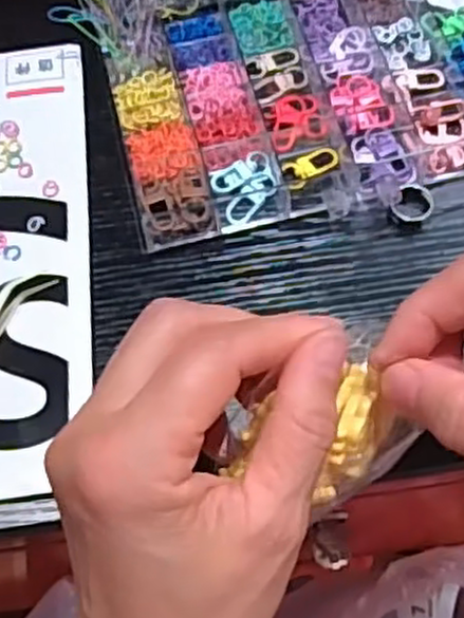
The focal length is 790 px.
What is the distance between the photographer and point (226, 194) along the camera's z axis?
1.242ft

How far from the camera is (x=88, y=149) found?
39.9 cm

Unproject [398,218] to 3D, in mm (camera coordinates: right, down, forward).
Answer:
(79, -43, 371)

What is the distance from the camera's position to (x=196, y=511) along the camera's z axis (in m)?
0.222

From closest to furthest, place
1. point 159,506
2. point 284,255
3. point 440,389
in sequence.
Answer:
point 159,506 < point 440,389 < point 284,255

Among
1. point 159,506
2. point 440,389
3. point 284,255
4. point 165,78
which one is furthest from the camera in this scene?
point 165,78

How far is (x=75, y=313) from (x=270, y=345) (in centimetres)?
15.4

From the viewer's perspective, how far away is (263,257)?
0.371 meters

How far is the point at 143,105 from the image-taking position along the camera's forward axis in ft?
1.321

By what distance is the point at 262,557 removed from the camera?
22.3cm

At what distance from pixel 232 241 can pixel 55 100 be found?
123 millimetres

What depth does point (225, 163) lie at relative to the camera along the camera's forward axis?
38.5 cm

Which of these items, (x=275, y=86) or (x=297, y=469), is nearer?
(x=297, y=469)

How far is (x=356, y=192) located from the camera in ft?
1.217

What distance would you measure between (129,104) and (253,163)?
73 mm

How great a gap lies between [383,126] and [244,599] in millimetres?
251

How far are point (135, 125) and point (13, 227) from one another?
0.079 meters

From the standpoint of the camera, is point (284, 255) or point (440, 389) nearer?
point (440, 389)

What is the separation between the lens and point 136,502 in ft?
0.686

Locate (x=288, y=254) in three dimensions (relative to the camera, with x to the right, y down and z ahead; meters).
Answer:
(0.027, -0.026, 0.372)

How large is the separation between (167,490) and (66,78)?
27.3 centimetres

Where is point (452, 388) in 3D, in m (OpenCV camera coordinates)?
(0.065, 0.023, 0.230)
